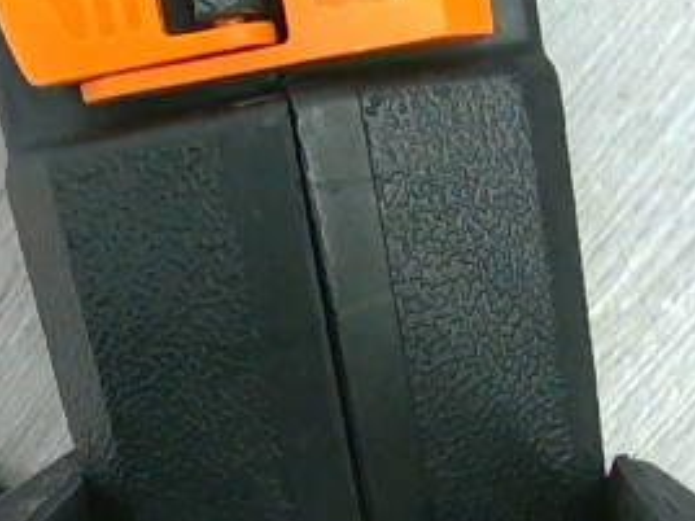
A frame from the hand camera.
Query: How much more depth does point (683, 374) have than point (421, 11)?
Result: 0.15m
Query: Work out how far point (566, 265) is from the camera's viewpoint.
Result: 0.12m
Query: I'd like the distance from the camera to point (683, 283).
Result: 0.26m
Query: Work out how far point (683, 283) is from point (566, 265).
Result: 0.15m
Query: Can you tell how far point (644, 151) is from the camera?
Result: 0.26m
